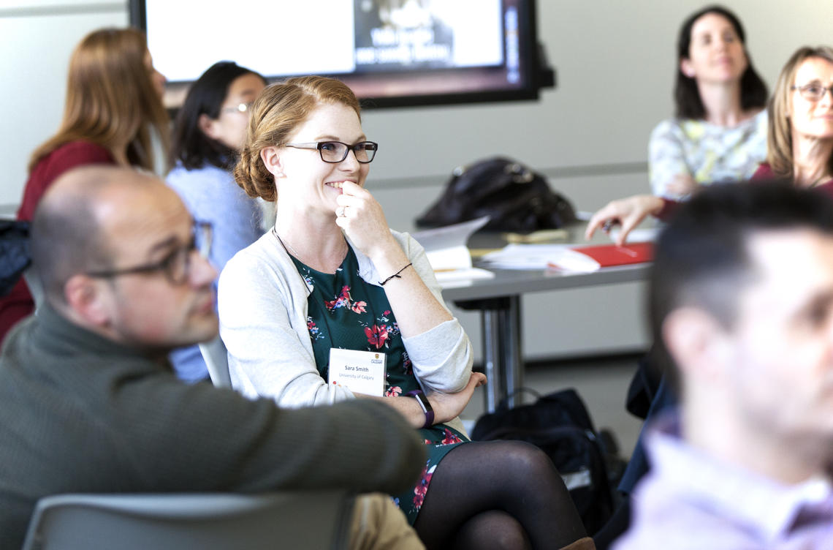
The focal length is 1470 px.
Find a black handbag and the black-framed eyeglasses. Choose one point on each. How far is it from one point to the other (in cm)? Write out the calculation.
Black handbag: at (500, 198), depth ≈ 385.0 cm
Black-framed eyeglasses: at (173, 258), depth ≈ 197.0 cm
Gap across the image ≈ 57.3 cm
Depth gap = 385.0 - 197.0 = 188.0 cm
Total distance = √(gap across the image² + depth gap²) = √(57.3² + 188.0²) = 196.5 cm
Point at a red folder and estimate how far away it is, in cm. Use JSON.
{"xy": [619, 253], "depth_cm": 325.8}
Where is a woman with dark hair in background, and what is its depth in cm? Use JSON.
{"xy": [212, 173], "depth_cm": 332.0}
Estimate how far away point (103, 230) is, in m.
1.941
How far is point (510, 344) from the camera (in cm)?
352.1
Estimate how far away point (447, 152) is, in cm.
501.9
